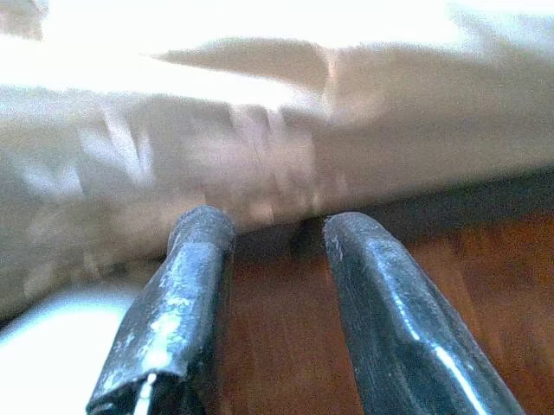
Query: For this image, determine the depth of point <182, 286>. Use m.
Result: 0.060
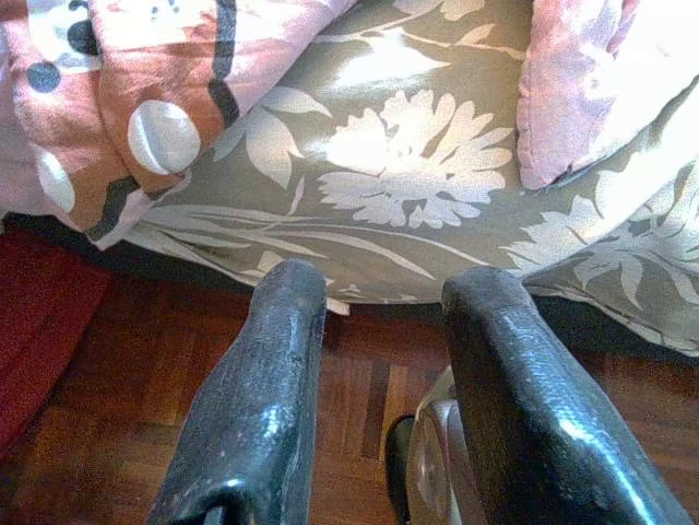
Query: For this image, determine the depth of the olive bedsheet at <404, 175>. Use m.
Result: 0.224
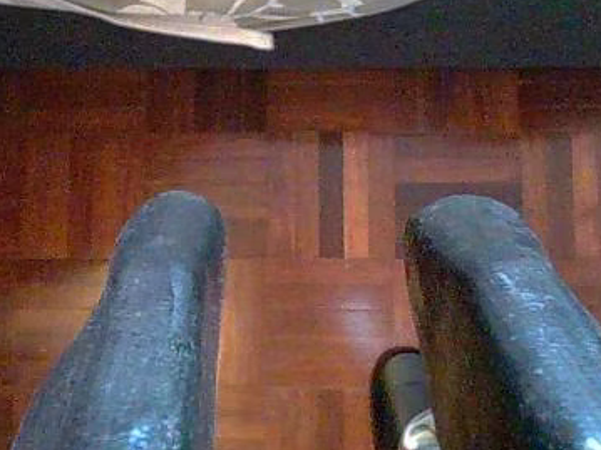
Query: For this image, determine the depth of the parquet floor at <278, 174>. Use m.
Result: 0.677
